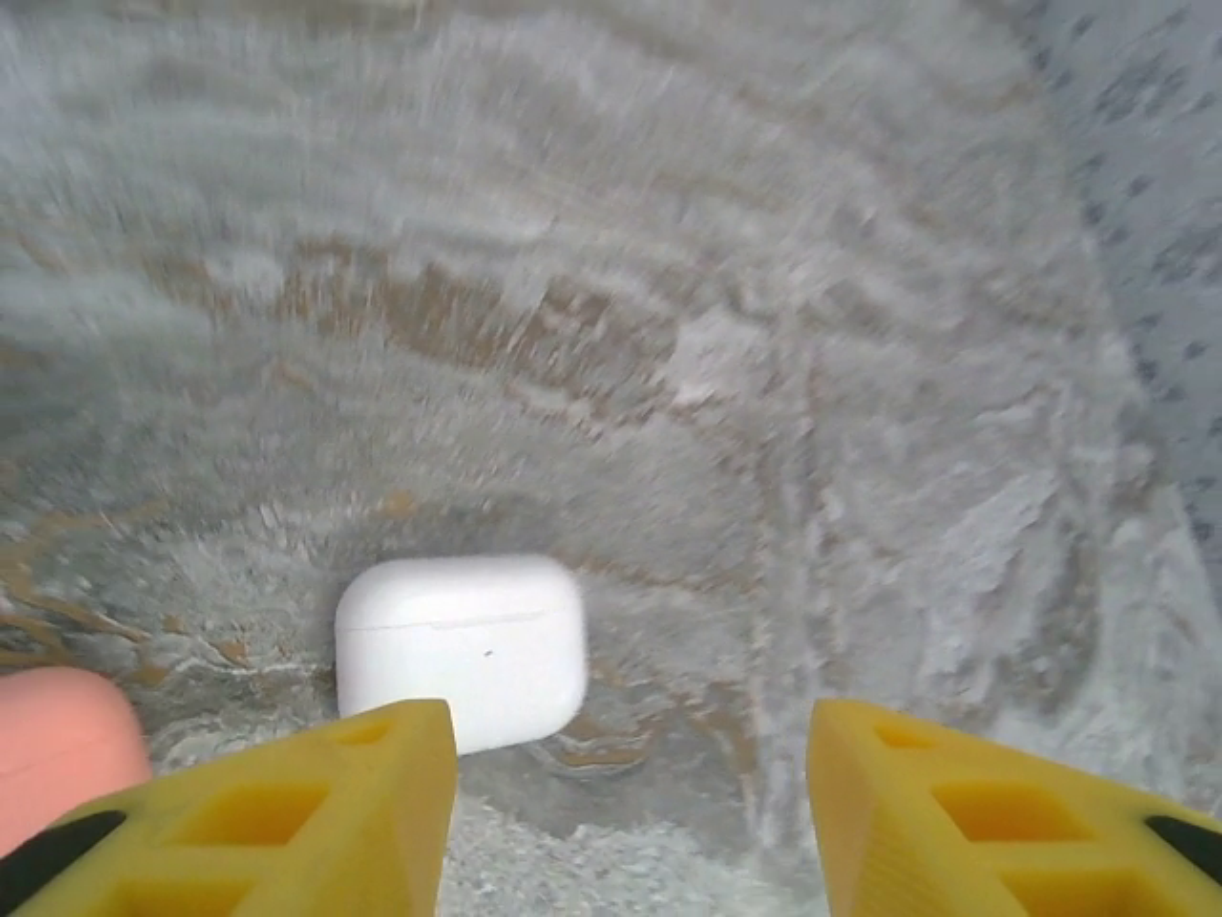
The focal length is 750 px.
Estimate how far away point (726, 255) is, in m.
0.27
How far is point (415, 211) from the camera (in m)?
0.20
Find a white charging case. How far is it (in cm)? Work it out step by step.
Position in the image: (482, 635)
Edge pixels: (336, 661), (584, 650)
Size in pixels = √((584 - 336)² + (661 - 650)²) = 248 px
Real size ≈ 5.8 cm
Distance from the camera = focal length × real size / size in pixels = 750 × 5.8 / 248 = 17.5 cm
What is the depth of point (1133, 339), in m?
0.53
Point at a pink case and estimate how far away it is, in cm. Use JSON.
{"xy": [69, 726], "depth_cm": 12.4}
